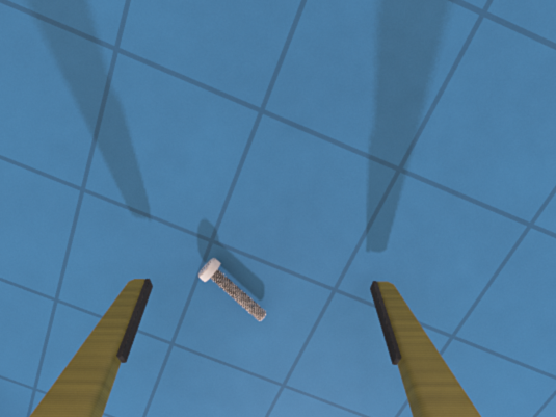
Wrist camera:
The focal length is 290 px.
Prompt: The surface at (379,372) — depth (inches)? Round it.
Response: 5 in.

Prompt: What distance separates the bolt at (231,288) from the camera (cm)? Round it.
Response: 12 cm.

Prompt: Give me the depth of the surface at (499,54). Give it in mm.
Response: 98 mm.

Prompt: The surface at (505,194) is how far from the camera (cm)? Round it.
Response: 11 cm.

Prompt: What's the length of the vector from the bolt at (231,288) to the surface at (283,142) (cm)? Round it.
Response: 6 cm.

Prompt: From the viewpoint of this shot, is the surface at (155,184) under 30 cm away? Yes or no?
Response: Yes.

